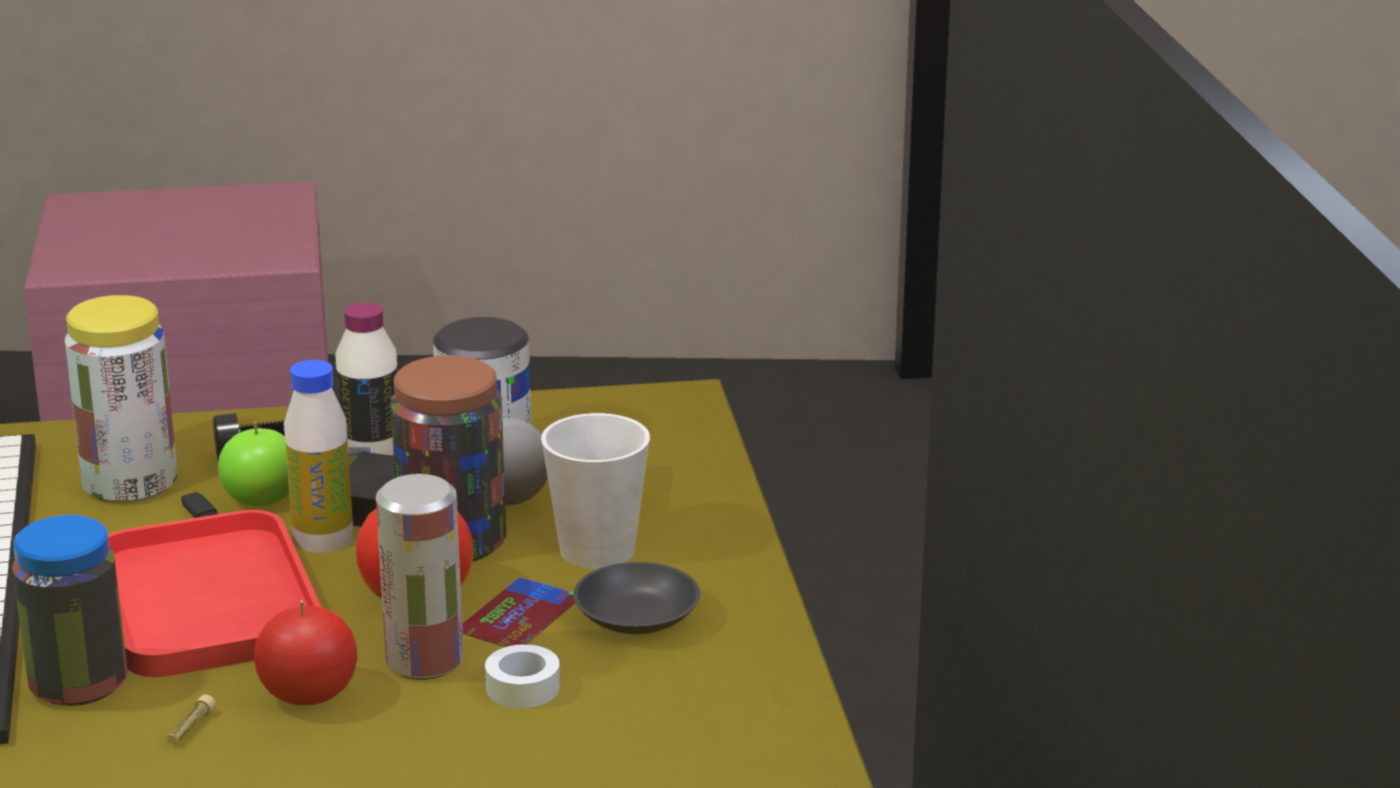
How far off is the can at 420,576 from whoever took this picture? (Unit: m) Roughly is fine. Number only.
1.6

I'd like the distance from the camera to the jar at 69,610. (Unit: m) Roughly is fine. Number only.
1.6

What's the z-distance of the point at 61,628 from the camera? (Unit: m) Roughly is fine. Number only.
1.6

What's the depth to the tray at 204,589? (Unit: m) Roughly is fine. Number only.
1.8

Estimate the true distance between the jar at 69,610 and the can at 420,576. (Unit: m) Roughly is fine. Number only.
0.2

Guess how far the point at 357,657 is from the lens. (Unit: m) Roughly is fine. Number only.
1.7

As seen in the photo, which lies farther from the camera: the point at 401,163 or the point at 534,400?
point at 401,163

